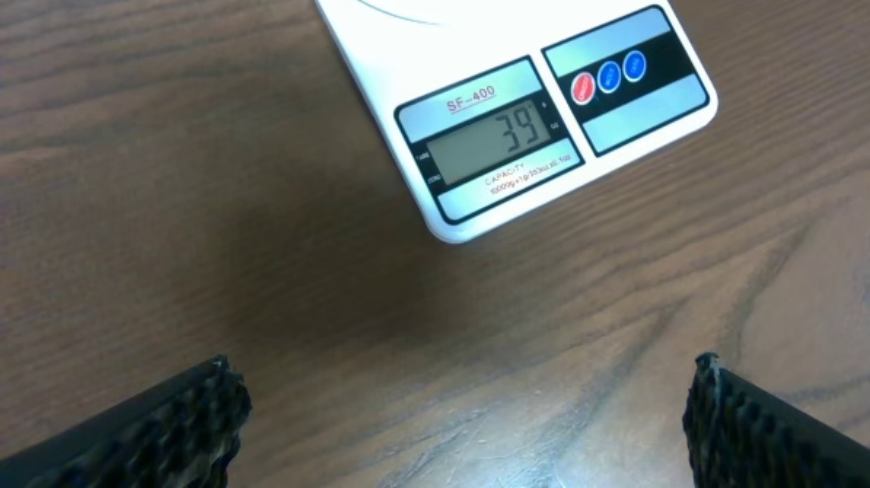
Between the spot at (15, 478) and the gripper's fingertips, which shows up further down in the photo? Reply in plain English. The spot at (15, 478) is further down in the photo.
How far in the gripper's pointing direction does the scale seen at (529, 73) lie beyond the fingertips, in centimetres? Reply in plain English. Along where the gripper points, the separation between its tips and the scale seen at (529, 73) is 14.7 cm.
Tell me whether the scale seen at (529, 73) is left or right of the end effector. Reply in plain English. To grasp the scale seen at (529, 73), the jaws have to slide right.
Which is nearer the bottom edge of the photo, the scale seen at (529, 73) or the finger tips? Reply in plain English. The finger tips are closer to the bottom edge than the scale seen at (529, 73).
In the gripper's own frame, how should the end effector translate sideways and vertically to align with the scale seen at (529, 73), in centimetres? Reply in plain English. In the end effector's frame, pointing the fingers straight at the scale seen at (529, 73) calls for a shift of 2.7 cm to the right and 4.1 cm up.
